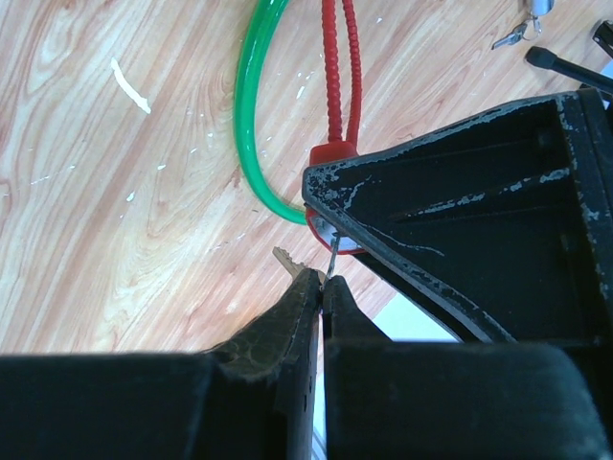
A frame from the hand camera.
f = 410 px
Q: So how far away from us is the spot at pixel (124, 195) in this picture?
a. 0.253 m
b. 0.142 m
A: a. 0.253 m
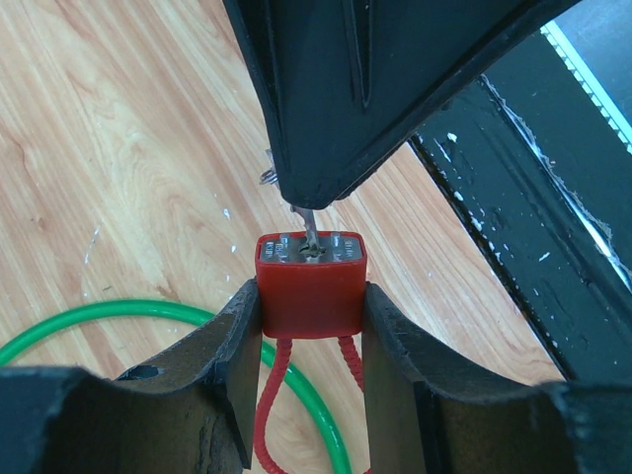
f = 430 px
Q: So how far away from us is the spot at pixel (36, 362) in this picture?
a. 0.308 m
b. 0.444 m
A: a. 0.308 m
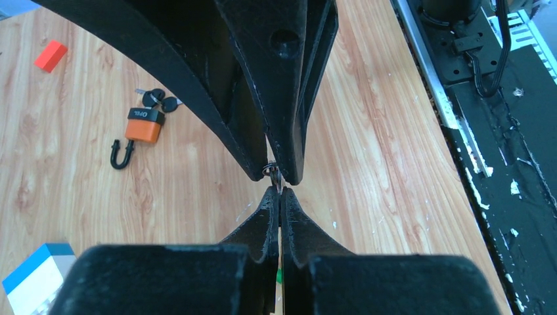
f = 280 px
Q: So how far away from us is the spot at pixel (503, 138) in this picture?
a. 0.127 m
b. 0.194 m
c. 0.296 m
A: c. 0.296 m
